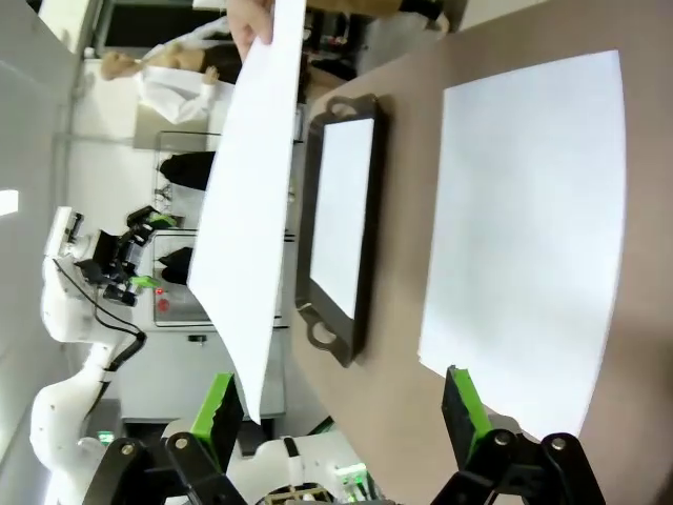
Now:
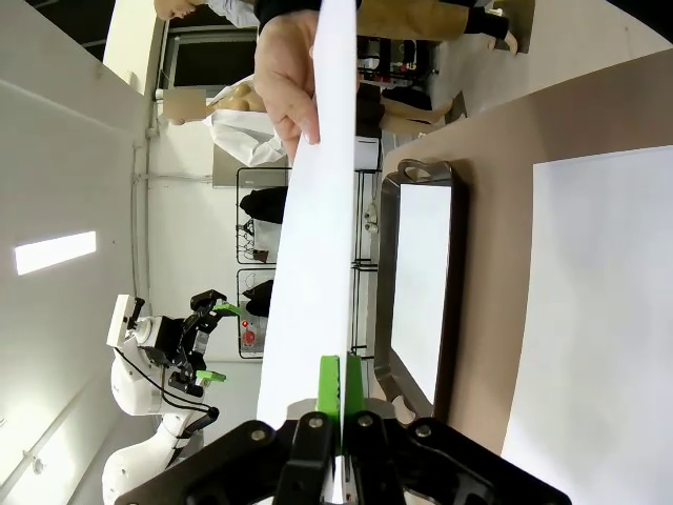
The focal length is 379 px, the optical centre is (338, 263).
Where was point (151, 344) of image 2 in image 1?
[89, 257]
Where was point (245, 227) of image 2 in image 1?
[163, 192]
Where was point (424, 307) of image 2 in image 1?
[343, 231]
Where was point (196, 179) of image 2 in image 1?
[117, 141]
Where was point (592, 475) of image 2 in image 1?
[507, 339]
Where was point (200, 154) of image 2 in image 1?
[122, 115]
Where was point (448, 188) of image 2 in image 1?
[370, 120]
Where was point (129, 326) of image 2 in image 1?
[69, 239]
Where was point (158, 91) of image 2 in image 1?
[87, 49]
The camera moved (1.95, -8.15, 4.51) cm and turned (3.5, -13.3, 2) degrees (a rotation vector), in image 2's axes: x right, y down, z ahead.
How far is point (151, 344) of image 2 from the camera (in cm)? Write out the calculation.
Same point in image 1: (89, 257)
Lens distortion: too large to triangulate
Depth ≈ 49.4 cm
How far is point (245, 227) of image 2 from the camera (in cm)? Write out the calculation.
Same point in image 1: (163, 192)
Lens distortion: too large to triangulate
Depth ≈ 427.3 cm
